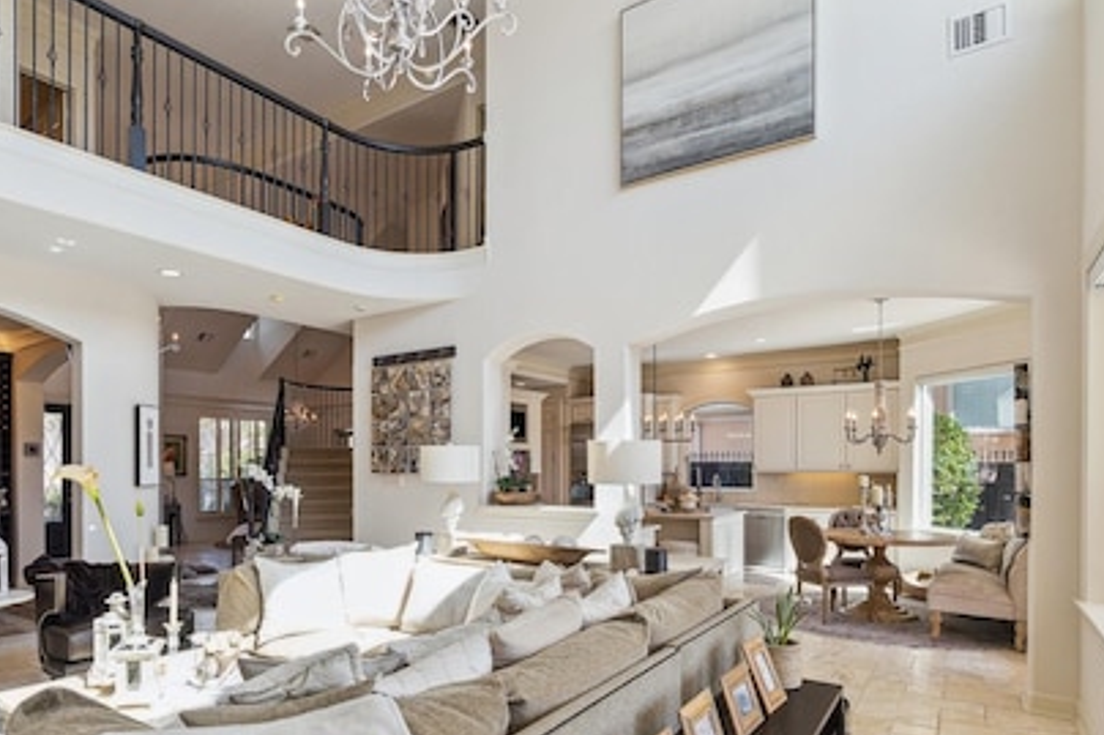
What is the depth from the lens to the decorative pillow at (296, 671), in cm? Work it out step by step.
Edges: (227, 697), (361, 663)
Real span across the line of sight ≈ 34.0 cm
Span in the image = √((361 - 227)² + (697 - 663)²) = 138 px
Focal length ≈ 710 px
Depth = focal length × real span / span in the image = 710 × 34.0 / 138 = 174.9 cm
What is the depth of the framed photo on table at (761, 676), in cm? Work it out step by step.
Edges: (749, 638), (777, 709)
Real span across the line of sight ≈ 29.3 cm
Span in the image = √((777 - 749)² + (709 - 638)²) = 76 px
Depth = focal length × real span / span in the image = 710 × 29.3 / 76 = 273.7 cm
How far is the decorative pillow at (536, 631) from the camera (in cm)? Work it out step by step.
Edges: (492, 651), (581, 606)
Real span across the line of sight ≈ 32.0 cm
Span in the image = √((581 - 492)² + (651 - 606)²) = 100 px
Depth = focal length × real span / span in the image = 710 × 32.0 / 100 = 227.2 cm
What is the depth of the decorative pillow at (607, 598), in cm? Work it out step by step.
Edges: (580, 609), (633, 591)
Real span across the line of sight ≈ 22.0 cm
Span in the image = √((633 - 580)² + (609 - 591)²) = 56 px
Depth = focal length × real span / span in the image = 710 × 22.0 / 56 = 278.9 cm
